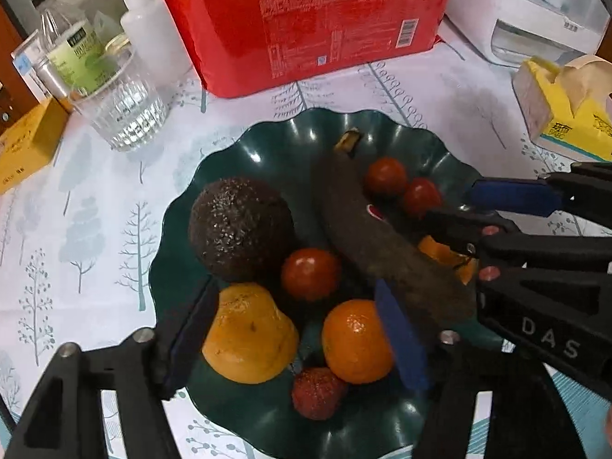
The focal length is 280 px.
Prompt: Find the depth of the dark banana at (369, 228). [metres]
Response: 0.143

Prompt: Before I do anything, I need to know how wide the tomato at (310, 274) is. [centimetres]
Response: 3.2

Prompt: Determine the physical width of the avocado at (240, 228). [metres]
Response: 0.058

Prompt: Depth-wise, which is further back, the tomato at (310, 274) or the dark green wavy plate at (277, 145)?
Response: dark green wavy plate

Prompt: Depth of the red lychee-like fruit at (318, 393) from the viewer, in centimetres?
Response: 12.2

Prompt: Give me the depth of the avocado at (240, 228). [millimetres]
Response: 141

